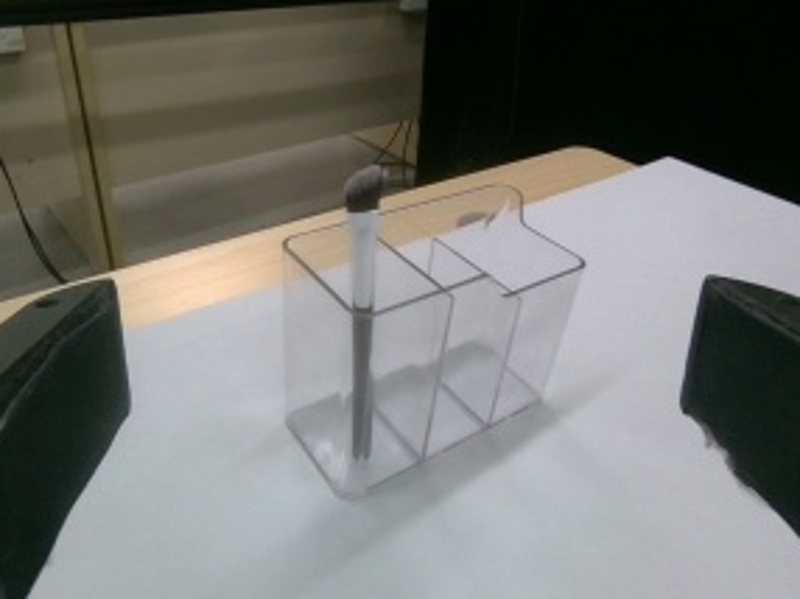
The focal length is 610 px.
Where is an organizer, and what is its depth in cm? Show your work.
Position in the image: (451, 230)
Edges: (286, 376), (573, 300)
Apparent size = sqrt((573 - 286)^2 + (376 - 300)^2) = 297 px
Actual size: about 13.5 cm
Distance = focal length * actual size / apparent size = 610 * 13.5 / 297 = 27.7 cm
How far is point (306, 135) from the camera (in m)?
1.694
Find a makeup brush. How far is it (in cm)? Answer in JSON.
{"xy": [365, 186], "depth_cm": 17.4}
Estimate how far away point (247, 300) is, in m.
0.379
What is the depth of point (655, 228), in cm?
48.8
